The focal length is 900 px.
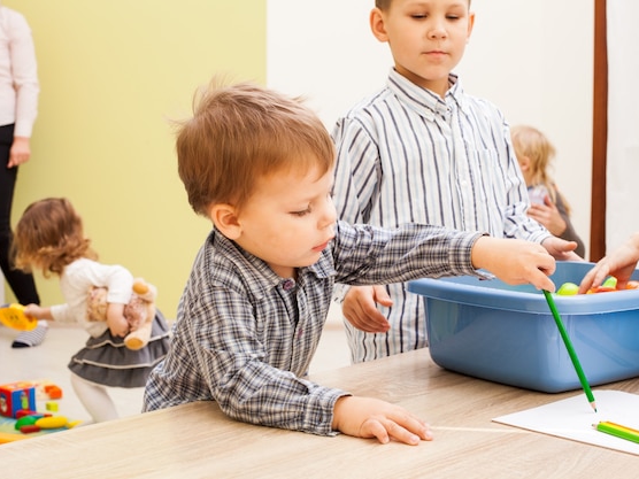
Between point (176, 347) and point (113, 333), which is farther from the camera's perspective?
point (113, 333)

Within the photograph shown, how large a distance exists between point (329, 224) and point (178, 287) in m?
3.00

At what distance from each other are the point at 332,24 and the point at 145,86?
87cm

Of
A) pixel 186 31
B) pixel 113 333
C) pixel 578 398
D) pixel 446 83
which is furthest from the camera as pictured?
pixel 186 31

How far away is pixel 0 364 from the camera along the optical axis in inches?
128

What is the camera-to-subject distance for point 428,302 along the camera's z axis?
3.50 ft

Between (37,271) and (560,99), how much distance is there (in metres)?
2.38

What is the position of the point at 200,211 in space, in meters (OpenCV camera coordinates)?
(-0.13, -0.03, 0.97)

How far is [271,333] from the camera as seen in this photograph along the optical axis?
959 mm

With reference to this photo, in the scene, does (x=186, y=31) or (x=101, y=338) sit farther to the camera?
(x=186, y=31)

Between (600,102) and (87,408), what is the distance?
1.64 meters

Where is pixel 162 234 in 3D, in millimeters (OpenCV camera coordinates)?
(-677, -20, 3872)

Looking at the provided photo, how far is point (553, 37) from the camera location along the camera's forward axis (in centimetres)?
345

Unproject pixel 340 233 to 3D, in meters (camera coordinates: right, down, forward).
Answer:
(0.03, -0.01, 1.06)

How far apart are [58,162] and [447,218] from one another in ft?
9.69

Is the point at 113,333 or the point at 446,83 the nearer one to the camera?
the point at 446,83

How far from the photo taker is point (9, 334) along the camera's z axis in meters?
3.75

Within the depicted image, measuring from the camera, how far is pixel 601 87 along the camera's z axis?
2466mm

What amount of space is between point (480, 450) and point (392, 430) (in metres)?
0.08

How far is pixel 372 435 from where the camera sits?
2.61 ft

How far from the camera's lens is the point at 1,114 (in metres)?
3.70

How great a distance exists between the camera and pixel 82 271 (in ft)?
8.39

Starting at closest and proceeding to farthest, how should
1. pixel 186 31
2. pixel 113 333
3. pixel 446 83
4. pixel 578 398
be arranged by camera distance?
pixel 578 398 → pixel 446 83 → pixel 113 333 → pixel 186 31
